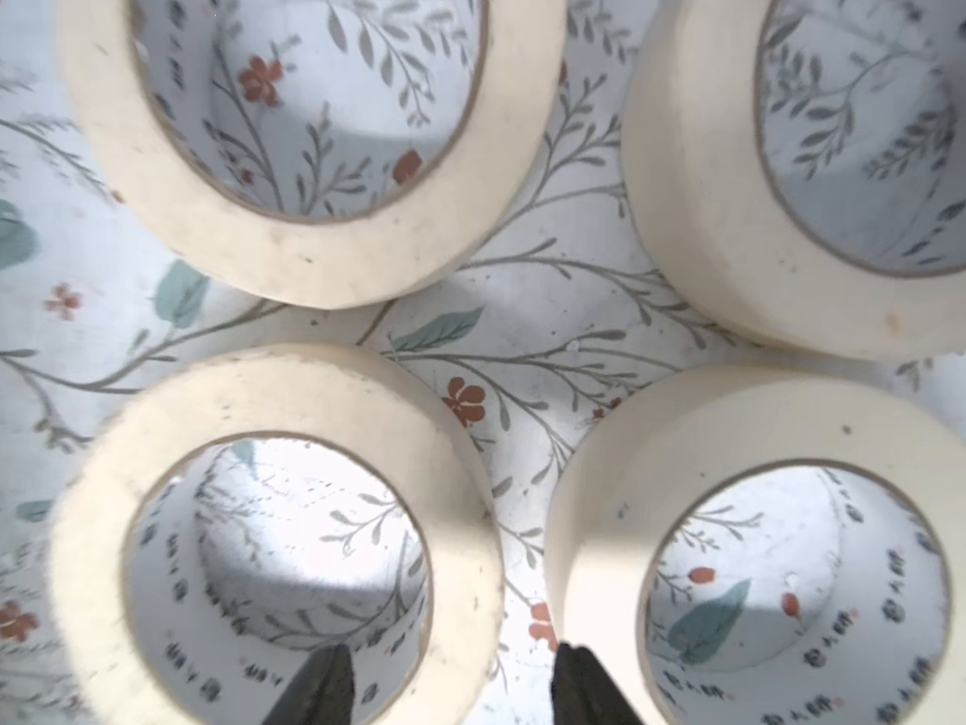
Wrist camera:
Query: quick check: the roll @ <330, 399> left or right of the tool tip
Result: left
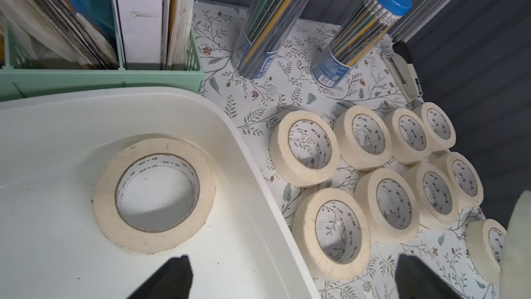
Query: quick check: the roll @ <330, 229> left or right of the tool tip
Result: right
